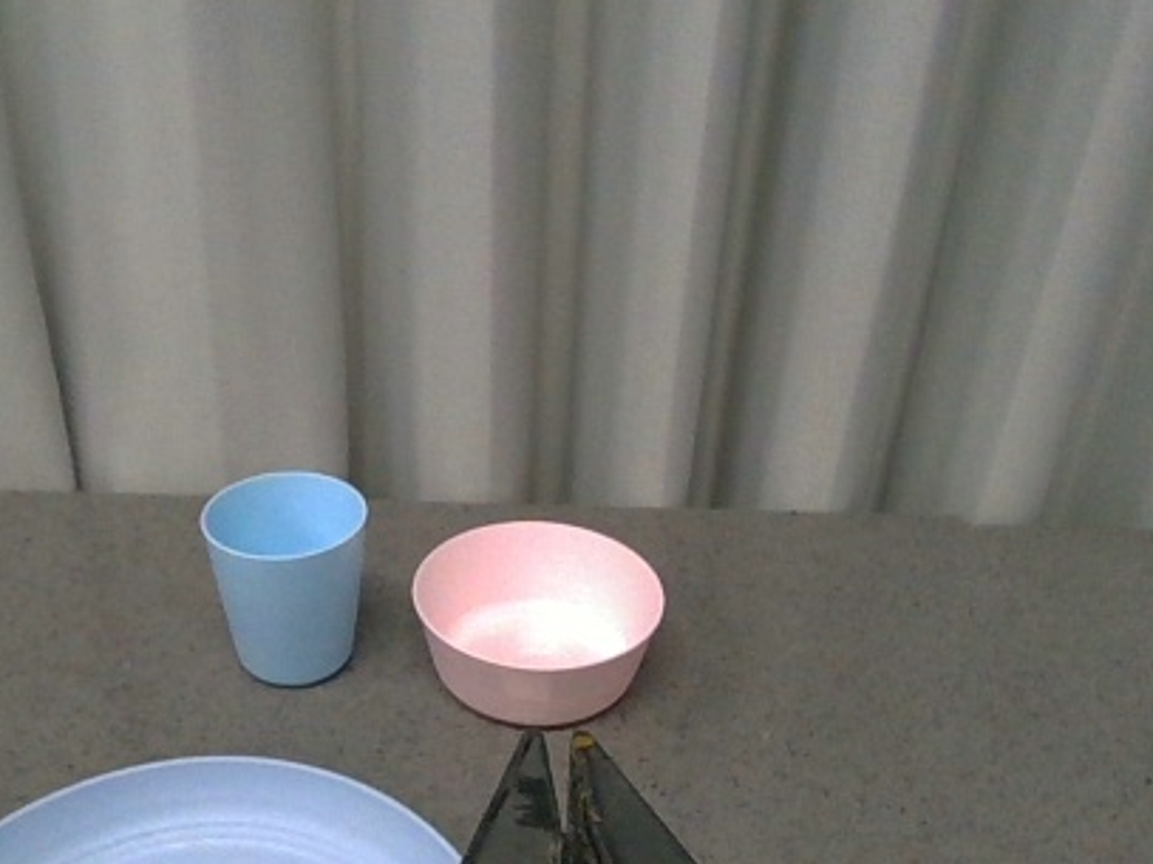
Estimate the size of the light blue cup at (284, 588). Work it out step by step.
Real span ≈ 10.7 cm
Endpoints: (284, 471), (284, 684)
Apparent span = 684 - 471 = 213 px
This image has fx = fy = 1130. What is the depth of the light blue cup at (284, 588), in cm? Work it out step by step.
Depth = focal length * real span / apparent span = 1130 * 10.7 / 213 = 56.8 cm
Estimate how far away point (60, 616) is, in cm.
60.0
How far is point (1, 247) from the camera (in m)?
0.636
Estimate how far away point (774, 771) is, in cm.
49.5
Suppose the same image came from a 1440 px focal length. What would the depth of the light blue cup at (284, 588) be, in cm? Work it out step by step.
Depth = focal length * real span / apparent span = 1440 * 10.7 / 213 = 72.3 cm
